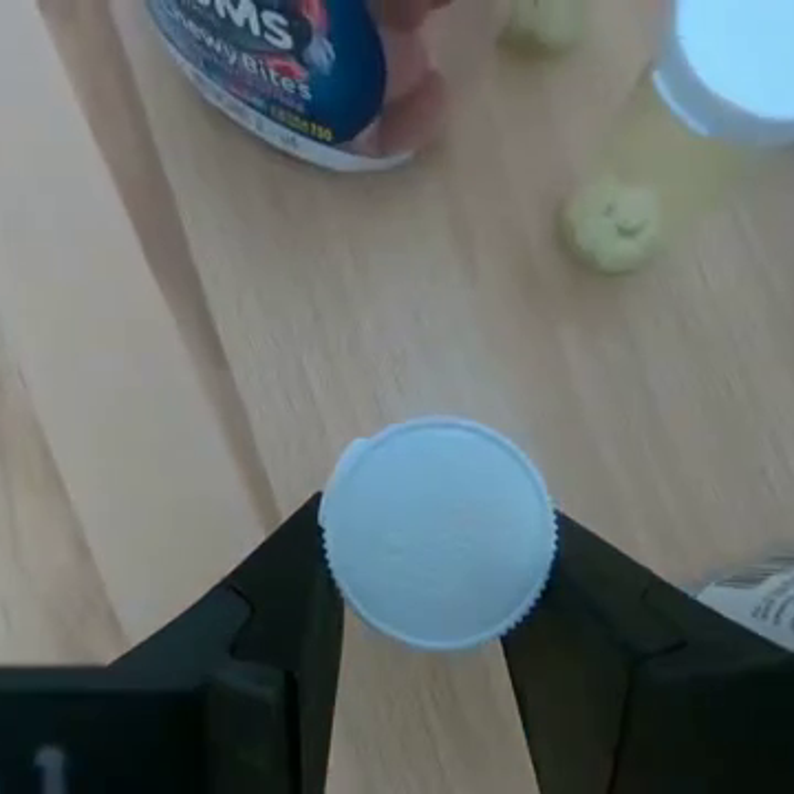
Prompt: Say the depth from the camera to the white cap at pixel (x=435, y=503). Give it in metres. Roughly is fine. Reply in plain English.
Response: The depth of the white cap at pixel (x=435, y=503) is 0.09 metres.

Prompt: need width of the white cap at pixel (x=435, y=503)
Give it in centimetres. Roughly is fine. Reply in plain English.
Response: The white cap at pixel (x=435, y=503) measures 3 centimetres across.

